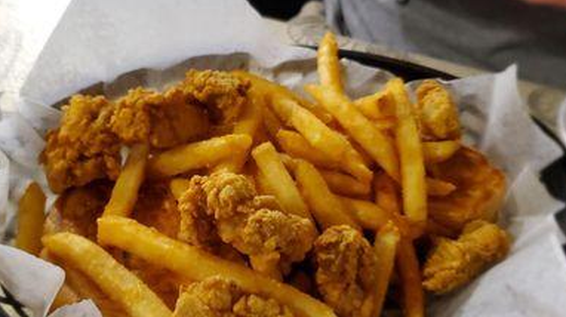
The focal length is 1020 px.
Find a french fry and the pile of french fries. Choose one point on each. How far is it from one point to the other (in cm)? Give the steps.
French fry: at (217, 267), depth: about 37.0 cm
Pile of french fries: at (288, 168), depth: about 40.4 cm
Difference across the image: about 4.6 cm
Depth difference = 40.4 - 37.0 = 3.4 cm
Total distance = sqrt(difference across the image^2 + depth difference^2) = sqrt(4.6^2 + 3.4^2) = 5.7 cm
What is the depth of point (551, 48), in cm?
55.9
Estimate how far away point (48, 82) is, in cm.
46.7
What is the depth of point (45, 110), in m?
0.46
